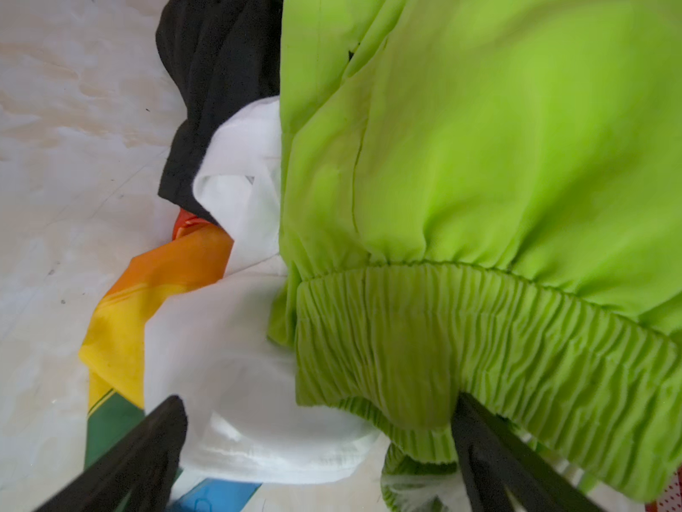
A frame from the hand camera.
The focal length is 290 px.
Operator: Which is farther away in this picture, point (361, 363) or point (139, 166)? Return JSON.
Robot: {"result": "point (139, 166)"}
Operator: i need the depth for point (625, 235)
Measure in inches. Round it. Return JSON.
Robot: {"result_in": 3}
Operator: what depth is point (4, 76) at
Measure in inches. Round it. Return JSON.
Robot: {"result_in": 6}
